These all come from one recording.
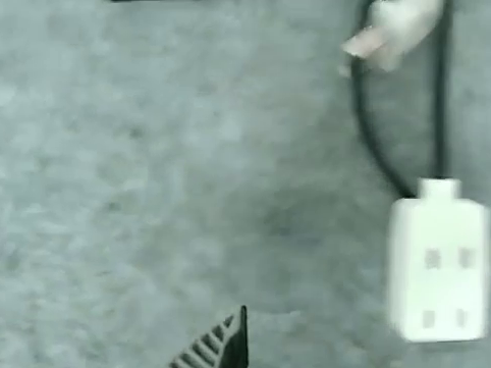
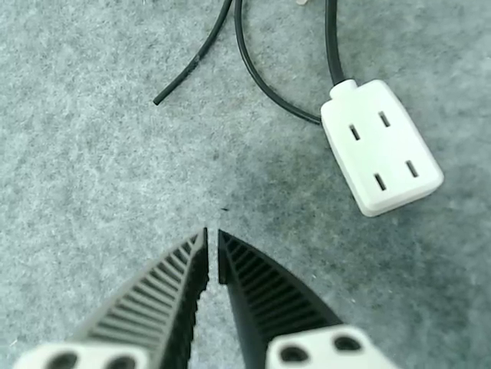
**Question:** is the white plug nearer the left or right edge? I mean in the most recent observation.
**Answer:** right

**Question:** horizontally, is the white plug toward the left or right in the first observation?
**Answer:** right

